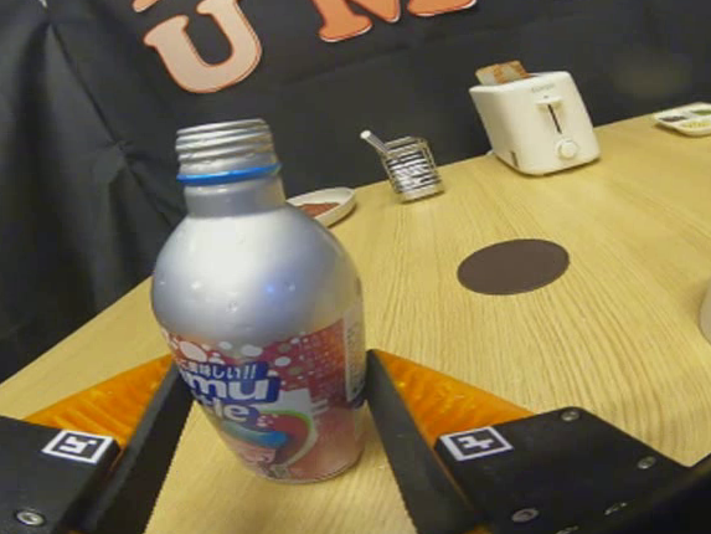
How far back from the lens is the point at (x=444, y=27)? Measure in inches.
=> 28.4
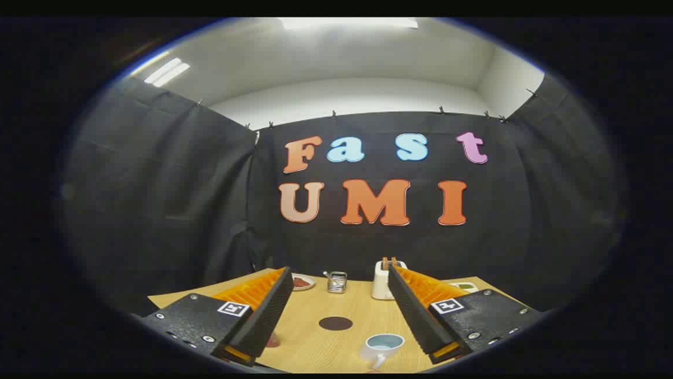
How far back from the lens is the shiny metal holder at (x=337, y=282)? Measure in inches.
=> 29.0
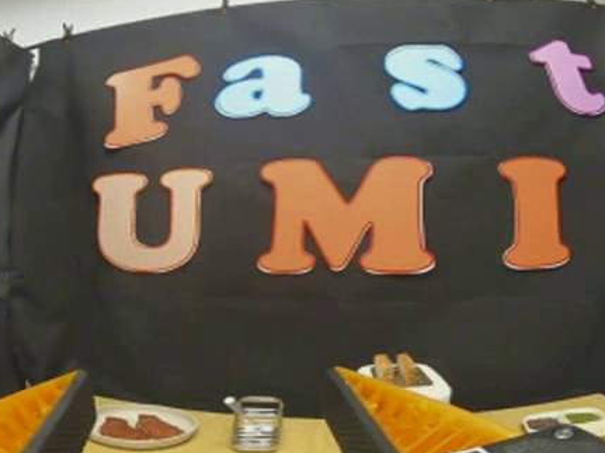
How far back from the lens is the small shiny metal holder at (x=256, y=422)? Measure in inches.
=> 27.5
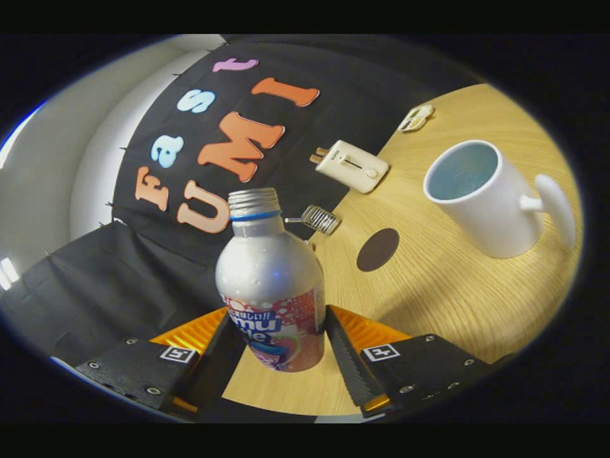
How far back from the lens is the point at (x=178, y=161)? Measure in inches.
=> 34.3
